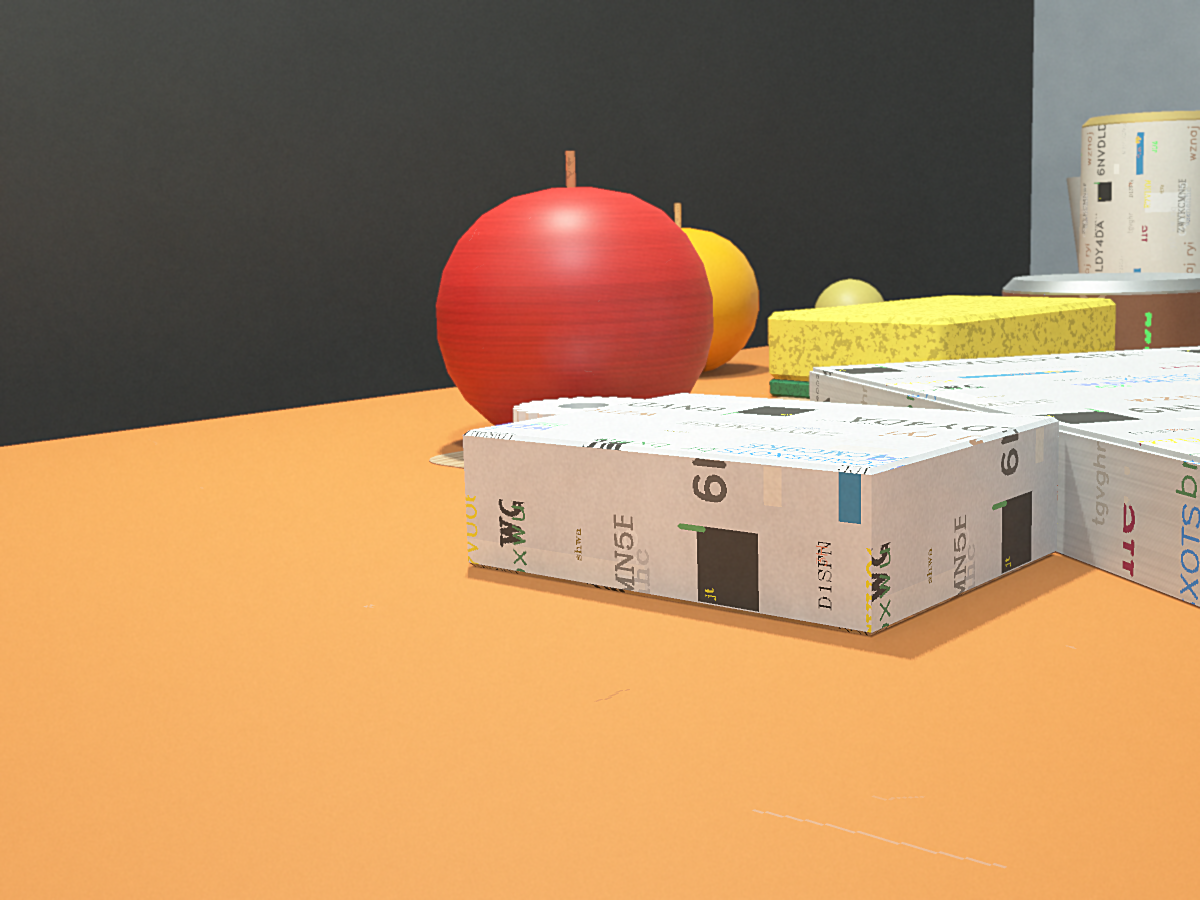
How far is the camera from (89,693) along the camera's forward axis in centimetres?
20.8

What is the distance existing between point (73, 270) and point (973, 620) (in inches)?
20.52

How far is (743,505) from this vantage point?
236mm

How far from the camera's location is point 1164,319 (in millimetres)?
559

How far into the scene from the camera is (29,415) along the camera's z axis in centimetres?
64.3

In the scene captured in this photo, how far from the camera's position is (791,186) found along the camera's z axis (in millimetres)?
1027

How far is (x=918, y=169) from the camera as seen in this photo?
1.142m

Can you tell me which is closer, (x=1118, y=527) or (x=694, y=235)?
(x=1118, y=527)

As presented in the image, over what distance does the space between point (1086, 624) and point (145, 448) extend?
30.5 cm

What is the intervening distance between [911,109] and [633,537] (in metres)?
0.947

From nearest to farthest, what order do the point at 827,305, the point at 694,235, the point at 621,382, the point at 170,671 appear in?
the point at 170,671, the point at 621,382, the point at 694,235, the point at 827,305

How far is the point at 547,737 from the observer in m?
0.184

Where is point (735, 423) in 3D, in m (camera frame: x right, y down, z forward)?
(0.025, -0.005, 0.274)

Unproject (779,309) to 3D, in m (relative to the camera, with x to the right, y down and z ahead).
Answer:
(0.124, -0.097, 1.028)

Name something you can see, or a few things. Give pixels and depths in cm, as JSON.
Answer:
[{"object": "can", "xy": [1140, 193], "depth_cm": 76.4}]

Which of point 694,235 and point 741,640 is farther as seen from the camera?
point 694,235

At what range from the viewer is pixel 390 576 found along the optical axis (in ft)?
0.894

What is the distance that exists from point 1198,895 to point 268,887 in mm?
88
